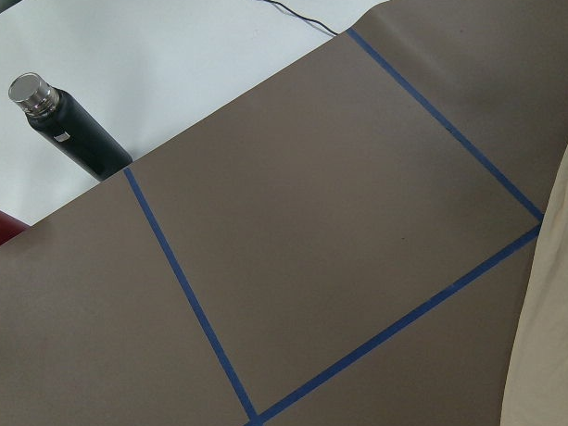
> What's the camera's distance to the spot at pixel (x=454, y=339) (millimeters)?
468 mm
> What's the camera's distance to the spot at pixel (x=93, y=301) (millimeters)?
562 mm
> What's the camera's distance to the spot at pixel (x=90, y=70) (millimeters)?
880 mm
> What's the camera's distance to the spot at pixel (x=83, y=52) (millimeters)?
904 mm
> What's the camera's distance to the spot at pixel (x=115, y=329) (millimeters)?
542 mm
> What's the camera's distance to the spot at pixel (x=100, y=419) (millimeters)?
501 mm
